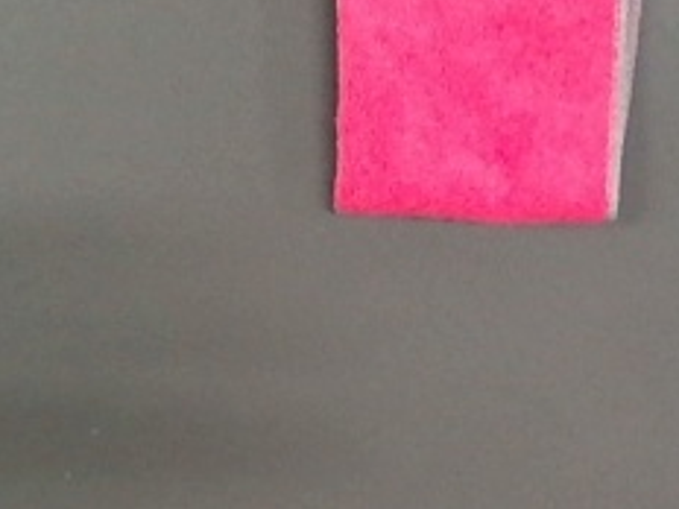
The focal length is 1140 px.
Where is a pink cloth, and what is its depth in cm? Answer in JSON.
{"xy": [484, 27], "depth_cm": 45.9}
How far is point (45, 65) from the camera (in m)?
0.474
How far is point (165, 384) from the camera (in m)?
0.519
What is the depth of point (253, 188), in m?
0.493
